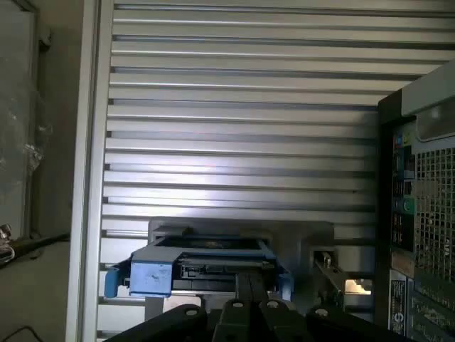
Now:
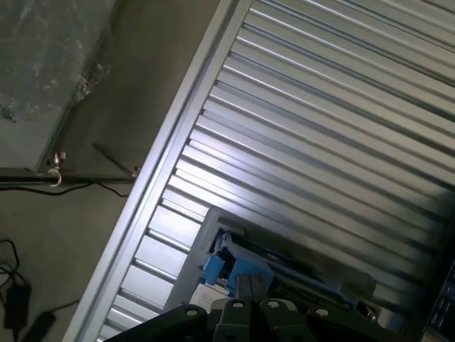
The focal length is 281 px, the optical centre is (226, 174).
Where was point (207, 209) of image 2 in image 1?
[147, 222]
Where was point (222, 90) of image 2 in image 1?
[119, 105]
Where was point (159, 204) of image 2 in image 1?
[103, 236]
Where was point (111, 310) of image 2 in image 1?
out of view
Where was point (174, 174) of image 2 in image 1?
[106, 202]
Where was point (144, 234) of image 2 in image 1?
[100, 270]
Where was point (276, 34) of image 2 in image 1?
[151, 33]
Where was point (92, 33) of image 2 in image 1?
[20, 100]
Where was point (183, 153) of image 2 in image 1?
[106, 180]
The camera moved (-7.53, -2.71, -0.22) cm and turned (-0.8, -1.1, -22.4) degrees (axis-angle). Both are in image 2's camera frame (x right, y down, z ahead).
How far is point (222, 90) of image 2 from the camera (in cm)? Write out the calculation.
Same point in image 1: (119, 105)
Lens distortion: small
With the camera's turn undone = (119, 105) rotated by (0.8, 1.1, 22.4) degrees = (159, 67)
Shift in x = 159 − 222 = -63 px
Pixels from centre = 159 − 226 = -67 px
Depth = (focal length × move right − pixels from centre × move ahead) / shift = (281 × (-7.53) − (-67) × (-0.22)) / (-63) = (-2115.93 − 14.74) / (-63) = -2130.67 / (-63) = 33.8 cm
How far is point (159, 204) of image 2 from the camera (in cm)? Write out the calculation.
Same point in image 1: (103, 236)
Lens distortion: small
With the camera's turn undone = (103, 236) rotated by (0.8, 1.1, 22.4) degrees = (96, 182)
Shift in x = 96 − 159 = -63 px
Pixels from centre = 96 − 226 = -130 px
Depth = (focal length × move right − pixels from centre × move ahead) / shift = (281 × (-7.53) − (-130) × (-0.22)) / (-63) = (-2115.93 − 28.6) / (-63) = -2144.53 / (-63) = 34.0 cm
